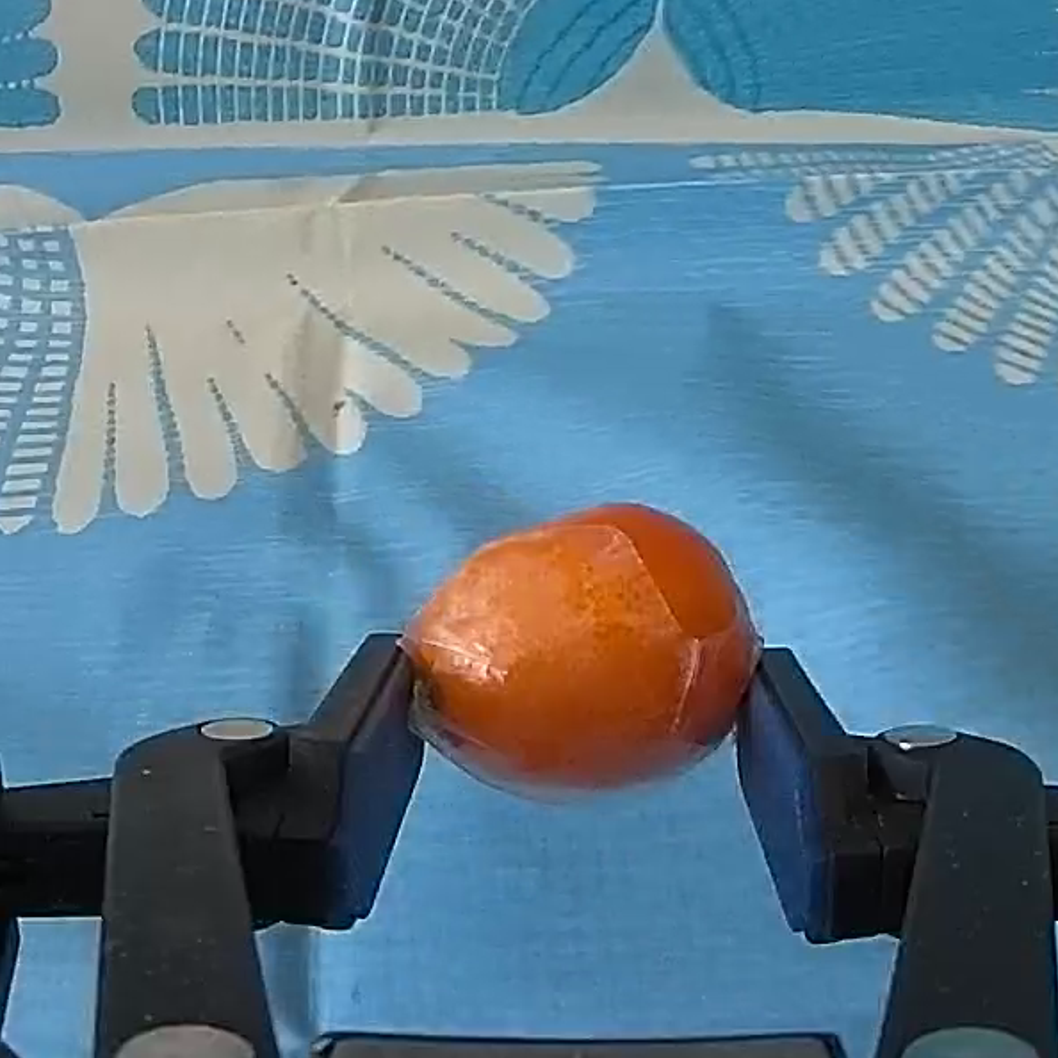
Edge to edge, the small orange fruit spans 3.3 centimetres.
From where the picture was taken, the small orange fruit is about 12.2 centimetres away.
